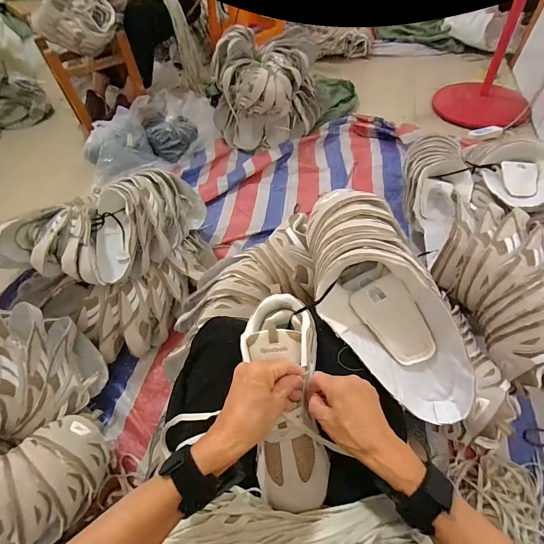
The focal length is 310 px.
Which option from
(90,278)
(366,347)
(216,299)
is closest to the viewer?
(366,347)

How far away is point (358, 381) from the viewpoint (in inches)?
13.49

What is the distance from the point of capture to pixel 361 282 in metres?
0.524

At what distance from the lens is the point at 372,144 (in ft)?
4.119

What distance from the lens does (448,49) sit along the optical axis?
1.611m

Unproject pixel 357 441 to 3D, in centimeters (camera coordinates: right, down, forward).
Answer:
(8.4, 16.7, 30.4)

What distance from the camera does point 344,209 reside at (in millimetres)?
530

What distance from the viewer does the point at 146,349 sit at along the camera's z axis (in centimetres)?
79.5

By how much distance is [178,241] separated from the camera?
825 millimetres

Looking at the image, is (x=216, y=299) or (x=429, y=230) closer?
(x=216, y=299)

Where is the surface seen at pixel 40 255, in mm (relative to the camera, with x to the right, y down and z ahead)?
(-502, -35, 672)

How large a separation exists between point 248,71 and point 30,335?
1089 millimetres

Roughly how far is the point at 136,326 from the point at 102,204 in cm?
33.9

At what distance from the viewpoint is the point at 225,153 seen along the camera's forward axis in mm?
1292

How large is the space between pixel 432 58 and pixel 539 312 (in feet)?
5.350

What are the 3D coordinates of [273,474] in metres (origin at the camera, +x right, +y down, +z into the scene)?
(0.002, 0.235, 0.360)

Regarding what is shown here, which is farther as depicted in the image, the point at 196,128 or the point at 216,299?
the point at 196,128

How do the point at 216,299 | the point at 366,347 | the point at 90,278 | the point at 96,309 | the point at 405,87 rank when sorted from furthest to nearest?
the point at 405,87 > the point at 96,309 > the point at 90,278 > the point at 216,299 > the point at 366,347

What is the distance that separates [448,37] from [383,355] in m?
1.938

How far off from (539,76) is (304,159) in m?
0.974

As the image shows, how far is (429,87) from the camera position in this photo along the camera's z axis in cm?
146.3

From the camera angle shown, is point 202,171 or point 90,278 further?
point 202,171

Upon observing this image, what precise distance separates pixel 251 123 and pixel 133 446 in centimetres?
123.6
